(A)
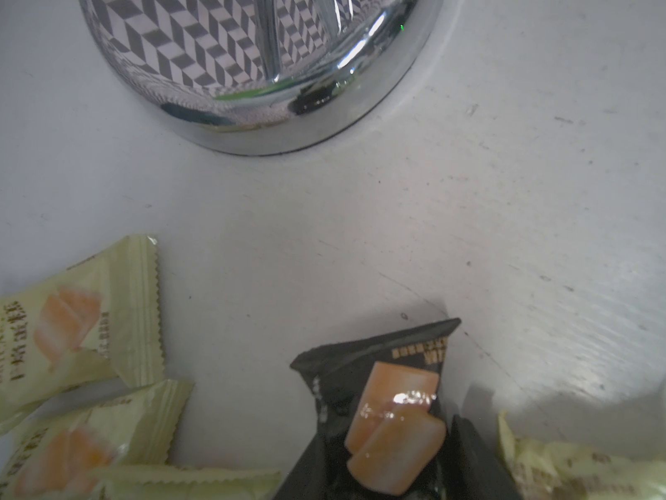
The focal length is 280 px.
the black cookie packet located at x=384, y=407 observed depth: 0.073 metres
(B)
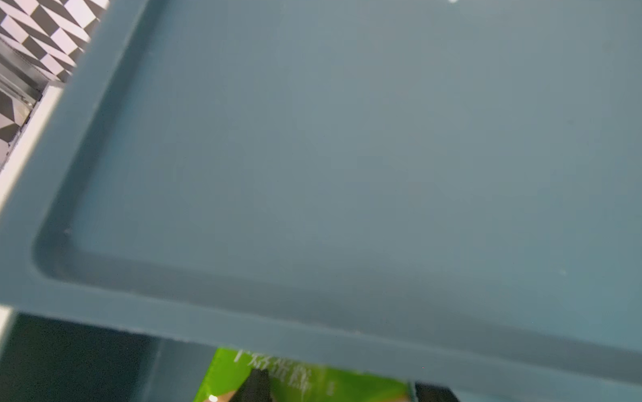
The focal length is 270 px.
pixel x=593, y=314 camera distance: 0.058 metres
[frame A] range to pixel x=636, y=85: 0.082 metres
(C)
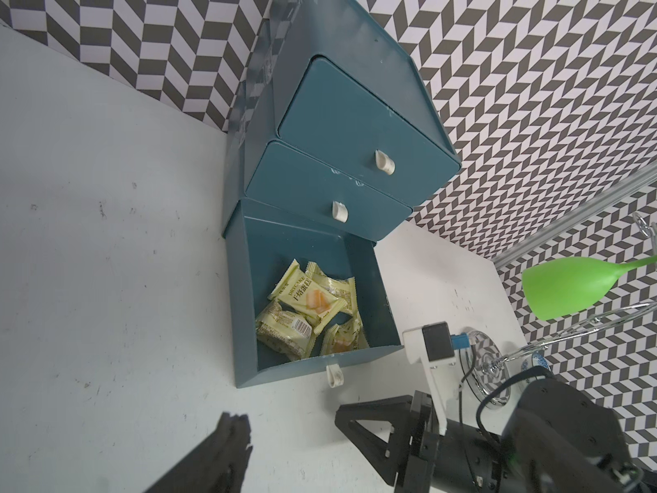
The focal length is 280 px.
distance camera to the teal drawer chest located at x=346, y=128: 0.251 metres
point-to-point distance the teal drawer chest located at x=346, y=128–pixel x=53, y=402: 0.296 metres
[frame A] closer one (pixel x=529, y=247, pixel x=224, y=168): pixel x=529, y=247
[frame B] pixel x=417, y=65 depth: 0.082 metres
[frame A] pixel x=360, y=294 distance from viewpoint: 0.105 metres
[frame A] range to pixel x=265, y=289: 0.117 metres
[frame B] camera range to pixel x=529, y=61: 0.084 metres
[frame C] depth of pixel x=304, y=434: 0.293 metres
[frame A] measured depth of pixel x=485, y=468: 0.061 metres
